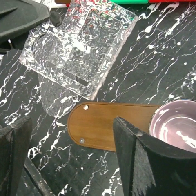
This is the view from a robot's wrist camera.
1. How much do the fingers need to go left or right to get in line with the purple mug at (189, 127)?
Should be 19.5 centimetres right.
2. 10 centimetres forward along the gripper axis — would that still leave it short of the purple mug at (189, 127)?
no
